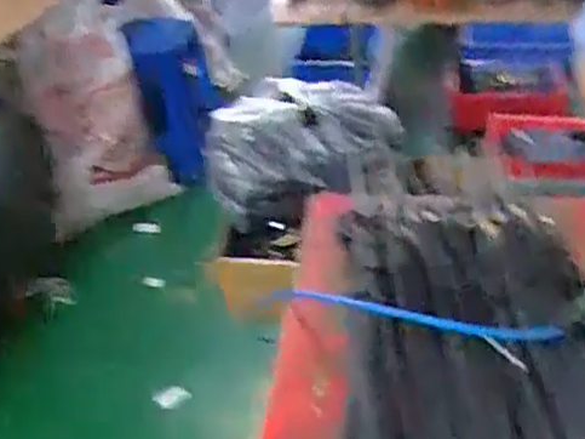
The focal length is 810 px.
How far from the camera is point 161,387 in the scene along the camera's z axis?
2.109 meters

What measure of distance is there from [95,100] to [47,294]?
69.3 cm

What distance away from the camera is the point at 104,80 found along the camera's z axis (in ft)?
8.697

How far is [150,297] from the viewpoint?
229.2 cm

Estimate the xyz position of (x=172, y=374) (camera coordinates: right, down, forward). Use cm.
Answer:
(-31.0, 40.0, 210.6)

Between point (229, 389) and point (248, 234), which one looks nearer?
point (248, 234)

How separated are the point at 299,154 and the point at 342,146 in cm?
9.7

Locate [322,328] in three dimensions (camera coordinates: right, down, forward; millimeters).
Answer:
(41, 146, 1090)

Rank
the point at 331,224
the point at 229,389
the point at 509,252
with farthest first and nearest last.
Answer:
the point at 229,389, the point at 331,224, the point at 509,252

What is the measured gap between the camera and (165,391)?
2.087 meters

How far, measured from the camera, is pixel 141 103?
2879mm

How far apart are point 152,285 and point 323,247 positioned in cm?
114.4

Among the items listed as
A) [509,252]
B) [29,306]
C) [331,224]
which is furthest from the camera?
[29,306]

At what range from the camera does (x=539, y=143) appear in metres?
2.653

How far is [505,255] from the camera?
1.062 m

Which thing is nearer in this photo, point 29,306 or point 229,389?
point 229,389

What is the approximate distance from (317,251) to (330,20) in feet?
4.231

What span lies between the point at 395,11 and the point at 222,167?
983mm

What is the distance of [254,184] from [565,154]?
1.543m

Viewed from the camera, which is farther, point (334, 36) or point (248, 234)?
point (334, 36)

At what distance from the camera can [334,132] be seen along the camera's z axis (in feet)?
5.037

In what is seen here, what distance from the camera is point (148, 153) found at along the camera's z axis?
2.943 metres

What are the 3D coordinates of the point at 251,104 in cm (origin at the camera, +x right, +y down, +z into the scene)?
(-7.6, -21.1, 149.4)
